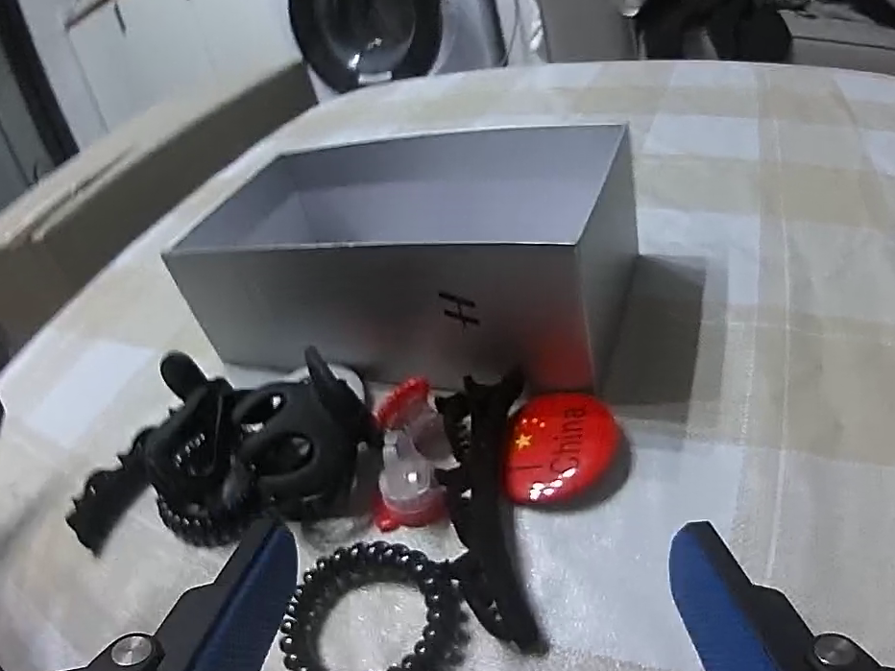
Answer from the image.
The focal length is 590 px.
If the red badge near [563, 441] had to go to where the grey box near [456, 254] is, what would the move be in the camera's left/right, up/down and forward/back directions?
left by 3.3 centimetres; up by 5.7 centimetres; back by 0.7 centimetres
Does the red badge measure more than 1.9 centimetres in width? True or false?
true
